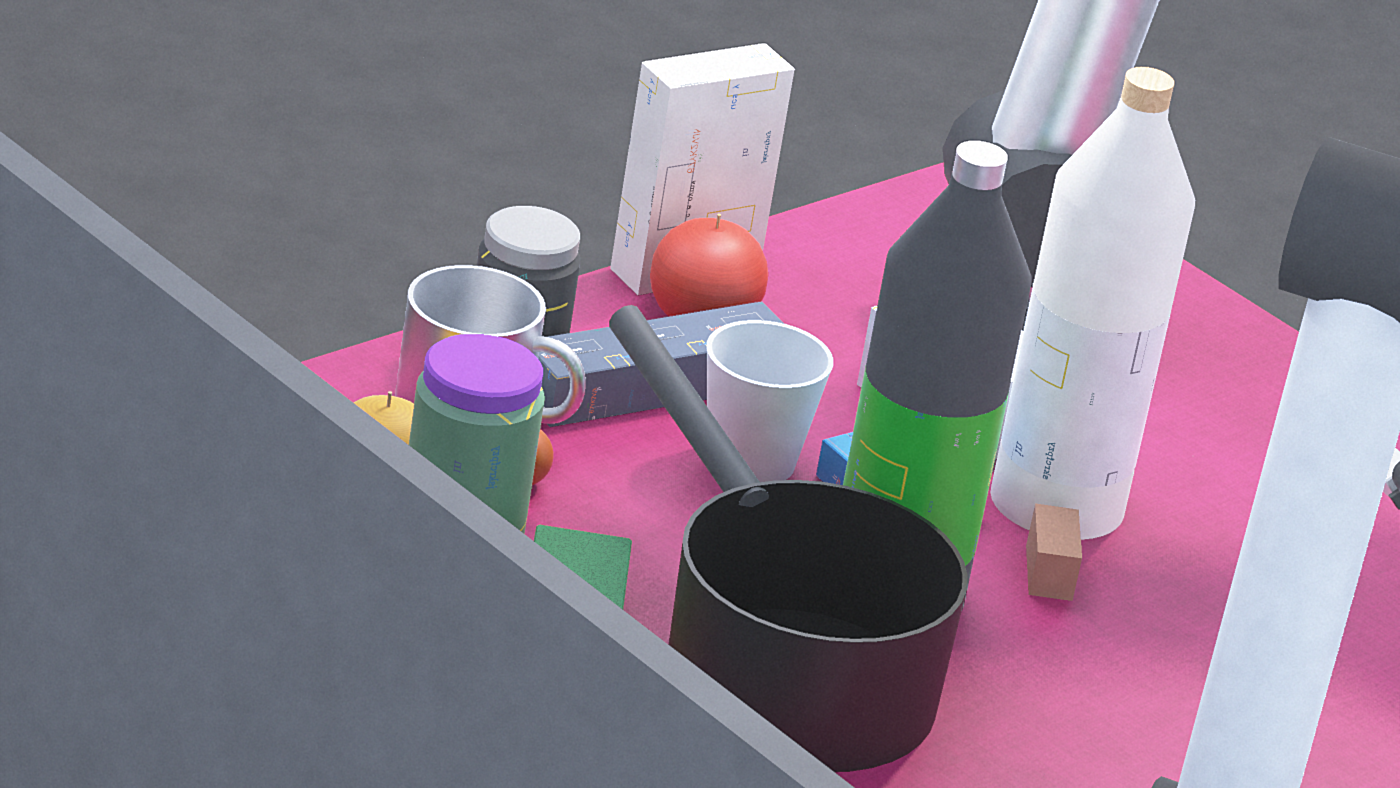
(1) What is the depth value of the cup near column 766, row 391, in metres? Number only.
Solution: 2.9
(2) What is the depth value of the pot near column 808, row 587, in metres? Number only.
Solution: 2.8
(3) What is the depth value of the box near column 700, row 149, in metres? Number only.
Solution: 3.1
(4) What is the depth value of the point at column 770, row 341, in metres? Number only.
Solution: 2.9
